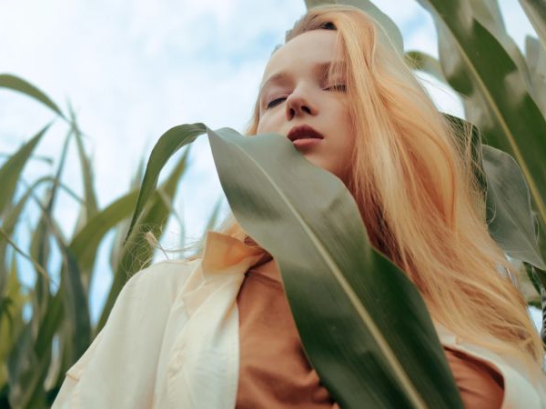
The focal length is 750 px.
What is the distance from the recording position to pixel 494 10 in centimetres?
78

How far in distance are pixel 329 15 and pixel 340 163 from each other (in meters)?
0.22

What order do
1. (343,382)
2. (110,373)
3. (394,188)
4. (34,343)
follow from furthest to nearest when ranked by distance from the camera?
1. (34,343)
2. (394,188)
3. (110,373)
4. (343,382)

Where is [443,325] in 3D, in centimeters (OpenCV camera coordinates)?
(13, 9, 57)

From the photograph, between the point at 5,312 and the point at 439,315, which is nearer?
the point at 439,315

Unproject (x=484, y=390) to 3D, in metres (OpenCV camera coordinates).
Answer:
(0.14, 0.13, 0.51)

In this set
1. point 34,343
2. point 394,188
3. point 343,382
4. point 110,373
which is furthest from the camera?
point 34,343

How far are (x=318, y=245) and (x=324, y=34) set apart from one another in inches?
14.3

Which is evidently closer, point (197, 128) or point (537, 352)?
point (197, 128)

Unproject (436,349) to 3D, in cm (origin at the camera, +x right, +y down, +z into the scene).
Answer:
(9, 8, 43)

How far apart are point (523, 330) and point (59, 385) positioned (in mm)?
590

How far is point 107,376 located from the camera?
0.53 meters

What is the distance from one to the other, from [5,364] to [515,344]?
2.42 feet

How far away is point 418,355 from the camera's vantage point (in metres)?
0.44

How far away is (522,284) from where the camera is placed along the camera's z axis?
83 cm

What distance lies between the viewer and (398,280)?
1.41ft

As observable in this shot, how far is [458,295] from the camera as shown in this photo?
615mm

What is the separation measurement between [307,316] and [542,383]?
26cm

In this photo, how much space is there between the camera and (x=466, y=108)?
0.74 meters

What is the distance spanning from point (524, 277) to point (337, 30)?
0.34 meters

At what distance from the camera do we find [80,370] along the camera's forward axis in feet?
1.82

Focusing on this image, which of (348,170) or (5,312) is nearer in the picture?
(348,170)

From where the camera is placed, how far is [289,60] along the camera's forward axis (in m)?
0.70
